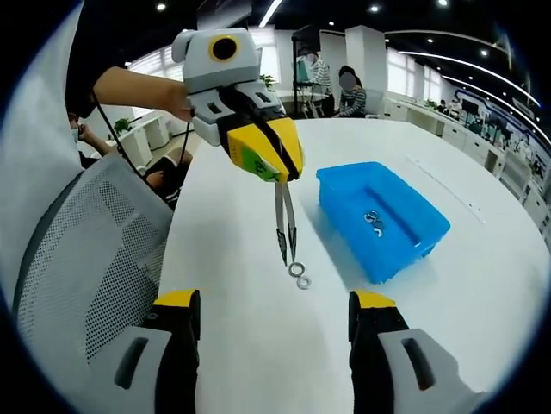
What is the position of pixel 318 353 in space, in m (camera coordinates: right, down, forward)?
(0.036, 0.123, 0.119)

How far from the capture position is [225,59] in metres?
0.120

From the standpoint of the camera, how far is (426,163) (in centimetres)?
37.9

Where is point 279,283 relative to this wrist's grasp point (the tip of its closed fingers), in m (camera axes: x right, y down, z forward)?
(-0.001, 0.014, 0.054)

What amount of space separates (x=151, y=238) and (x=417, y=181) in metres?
0.525

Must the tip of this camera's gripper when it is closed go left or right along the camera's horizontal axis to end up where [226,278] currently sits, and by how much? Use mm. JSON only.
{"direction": "left", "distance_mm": 59}

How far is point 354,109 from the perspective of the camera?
1.752 metres

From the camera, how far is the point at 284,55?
3.078m

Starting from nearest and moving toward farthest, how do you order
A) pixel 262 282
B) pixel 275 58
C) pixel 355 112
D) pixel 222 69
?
pixel 222 69
pixel 262 282
pixel 355 112
pixel 275 58

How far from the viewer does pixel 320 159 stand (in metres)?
0.397

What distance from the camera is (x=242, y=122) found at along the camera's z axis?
0.385ft

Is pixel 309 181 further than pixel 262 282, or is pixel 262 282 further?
pixel 309 181

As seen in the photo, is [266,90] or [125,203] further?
[125,203]

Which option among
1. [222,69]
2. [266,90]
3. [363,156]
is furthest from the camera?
[363,156]

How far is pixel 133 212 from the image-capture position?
0.714 feet

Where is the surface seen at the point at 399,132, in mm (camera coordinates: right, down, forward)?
(538, -343, 614)

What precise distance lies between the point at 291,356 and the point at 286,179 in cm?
14.4

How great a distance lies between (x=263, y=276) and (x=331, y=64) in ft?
16.291

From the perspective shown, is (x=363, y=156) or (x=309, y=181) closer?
(x=309, y=181)

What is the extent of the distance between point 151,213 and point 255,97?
245 millimetres

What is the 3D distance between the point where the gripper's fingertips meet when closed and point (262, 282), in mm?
60

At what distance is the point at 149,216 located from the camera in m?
0.249

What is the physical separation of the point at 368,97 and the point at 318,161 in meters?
2.172

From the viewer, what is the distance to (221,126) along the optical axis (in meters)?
0.117

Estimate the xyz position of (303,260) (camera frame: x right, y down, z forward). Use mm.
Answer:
(30, 56, 199)

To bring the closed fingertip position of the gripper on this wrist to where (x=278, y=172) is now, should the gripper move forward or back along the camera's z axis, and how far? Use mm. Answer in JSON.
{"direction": "back", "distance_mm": 22}

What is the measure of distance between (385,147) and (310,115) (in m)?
2.030
